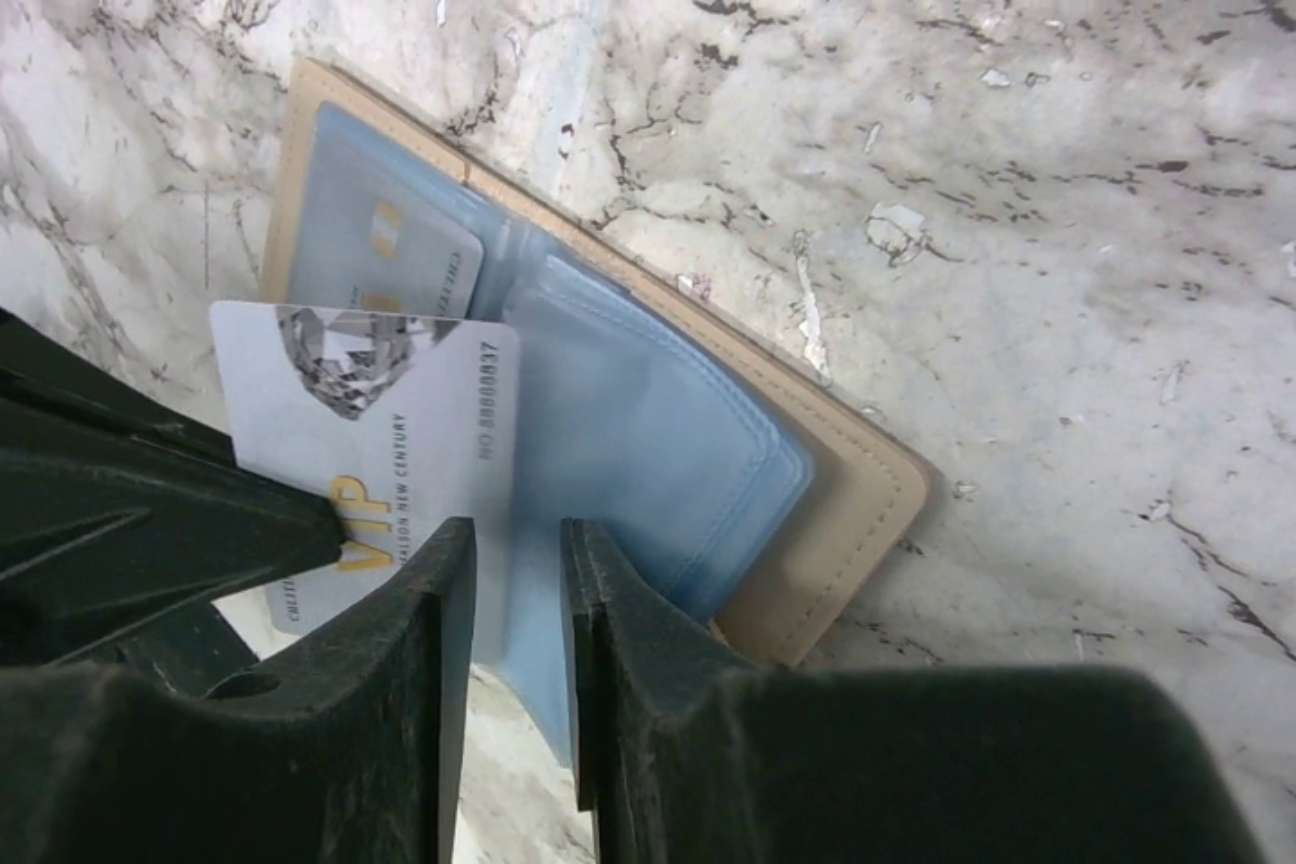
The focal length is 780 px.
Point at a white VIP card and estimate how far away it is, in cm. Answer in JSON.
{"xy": [373, 395], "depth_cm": 14.2}
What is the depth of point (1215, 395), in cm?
9.0
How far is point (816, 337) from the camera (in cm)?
12.0
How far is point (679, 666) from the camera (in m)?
0.08
